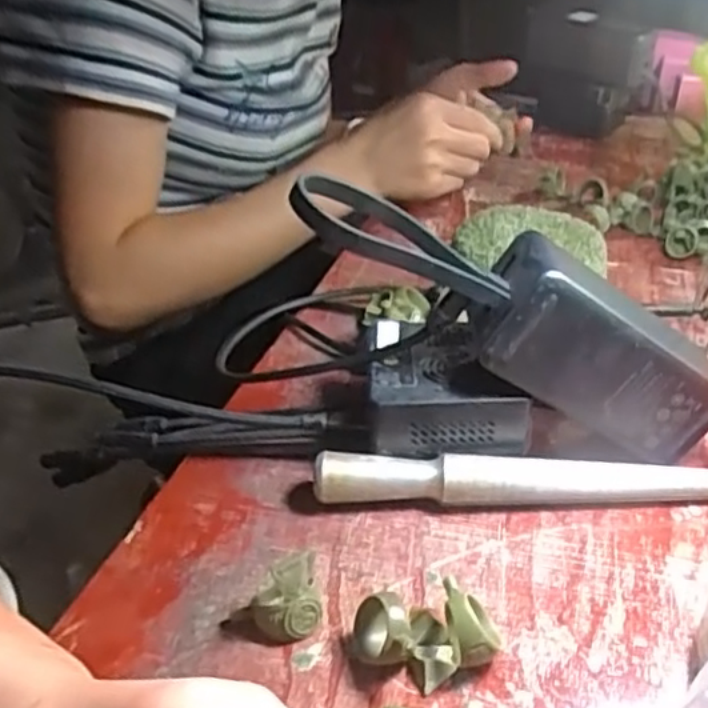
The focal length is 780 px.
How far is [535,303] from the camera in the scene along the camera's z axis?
0.333 metres

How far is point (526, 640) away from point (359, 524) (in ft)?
0.327

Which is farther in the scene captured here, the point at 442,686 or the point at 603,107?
the point at 603,107

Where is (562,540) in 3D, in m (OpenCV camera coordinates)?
(0.098, 0.087, 0.344)

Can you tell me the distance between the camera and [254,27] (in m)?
0.685

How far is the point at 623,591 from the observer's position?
12.29 inches

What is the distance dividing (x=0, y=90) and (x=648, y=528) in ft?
6.485

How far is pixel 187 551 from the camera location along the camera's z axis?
1.161 feet

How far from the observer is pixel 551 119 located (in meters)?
0.937

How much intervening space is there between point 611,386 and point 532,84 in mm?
645

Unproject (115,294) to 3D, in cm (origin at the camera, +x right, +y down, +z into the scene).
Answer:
(-15.9, -3.5, 61.9)

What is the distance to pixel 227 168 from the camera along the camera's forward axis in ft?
2.348

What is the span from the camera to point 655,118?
34.50 inches

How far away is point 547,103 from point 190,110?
432 mm

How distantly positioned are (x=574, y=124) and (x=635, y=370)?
63.6cm

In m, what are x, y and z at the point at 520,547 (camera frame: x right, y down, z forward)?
(0.077, 0.089, 0.341)

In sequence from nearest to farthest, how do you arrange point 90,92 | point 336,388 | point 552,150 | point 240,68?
point 336,388, point 90,92, point 240,68, point 552,150

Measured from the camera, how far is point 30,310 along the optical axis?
78.32 inches

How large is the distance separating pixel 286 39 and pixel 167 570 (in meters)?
0.516

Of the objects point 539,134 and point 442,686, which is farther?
point 539,134

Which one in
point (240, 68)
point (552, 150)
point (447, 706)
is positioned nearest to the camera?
point (447, 706)

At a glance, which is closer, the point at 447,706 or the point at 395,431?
the point at 447,706

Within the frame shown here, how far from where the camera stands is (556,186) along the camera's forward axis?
0.691 meters
